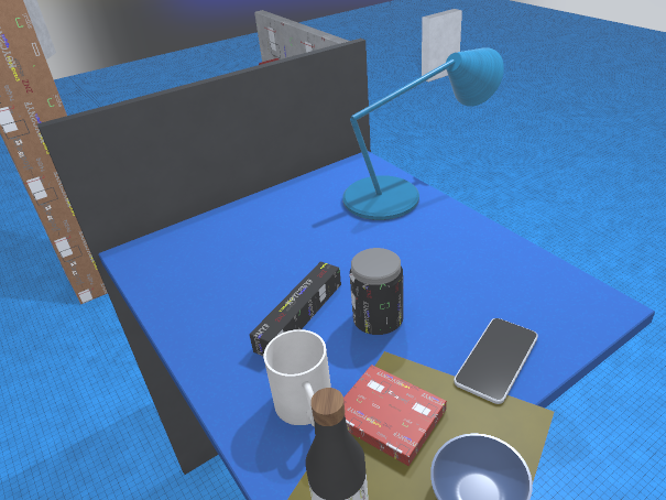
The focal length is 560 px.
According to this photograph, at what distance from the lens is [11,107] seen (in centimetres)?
178.0

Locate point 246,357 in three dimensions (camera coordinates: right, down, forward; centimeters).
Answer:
(-13.4, 16.7, 87.8)

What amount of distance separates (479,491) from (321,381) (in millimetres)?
235

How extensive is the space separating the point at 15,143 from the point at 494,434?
5.736ft

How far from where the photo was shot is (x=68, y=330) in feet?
6.934

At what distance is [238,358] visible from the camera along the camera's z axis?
877 mm

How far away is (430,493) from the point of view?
0.670 meters

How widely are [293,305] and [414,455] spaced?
1.016 feet

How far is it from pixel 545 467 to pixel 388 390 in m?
0.971

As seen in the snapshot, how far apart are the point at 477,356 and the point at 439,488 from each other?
0.226 meters

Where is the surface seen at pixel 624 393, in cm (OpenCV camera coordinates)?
(89.5, 44.1, 166.5)

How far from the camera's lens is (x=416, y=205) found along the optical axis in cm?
117.7

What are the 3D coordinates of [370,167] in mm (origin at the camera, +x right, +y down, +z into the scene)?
(79, -169, 1147)

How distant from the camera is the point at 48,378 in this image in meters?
1.932

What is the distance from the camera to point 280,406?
29.90 inches

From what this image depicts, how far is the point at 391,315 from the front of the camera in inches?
34.02

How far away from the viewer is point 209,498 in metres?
1.528

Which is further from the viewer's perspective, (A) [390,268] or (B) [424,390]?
(A) [390,268]

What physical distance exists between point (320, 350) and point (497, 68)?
734mm
